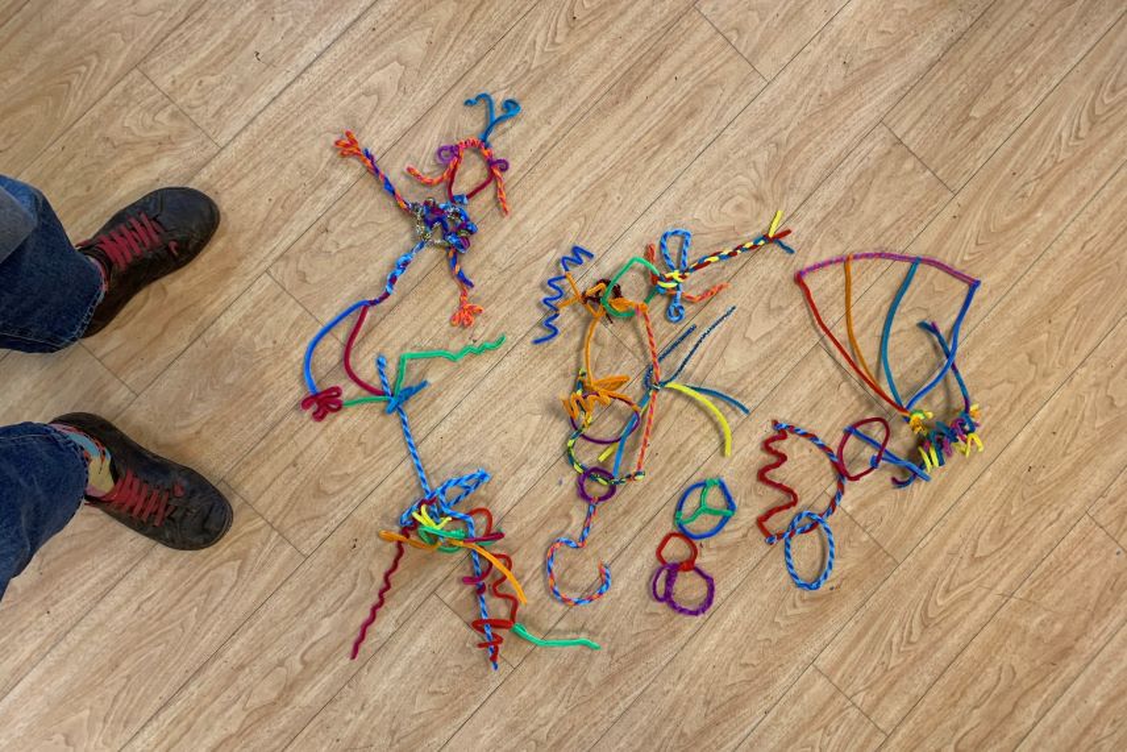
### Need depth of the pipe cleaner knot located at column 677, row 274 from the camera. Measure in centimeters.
That's 169 cm.

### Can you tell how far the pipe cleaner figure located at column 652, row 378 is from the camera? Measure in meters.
The depth is 1.70 m.

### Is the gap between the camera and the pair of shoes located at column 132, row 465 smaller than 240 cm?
Yes

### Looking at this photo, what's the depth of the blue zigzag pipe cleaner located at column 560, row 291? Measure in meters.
1.70 m or so.

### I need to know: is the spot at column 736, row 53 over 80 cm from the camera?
Yes

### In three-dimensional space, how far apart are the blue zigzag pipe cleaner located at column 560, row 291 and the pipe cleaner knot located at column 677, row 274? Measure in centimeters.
About 17 cm, straight-line.

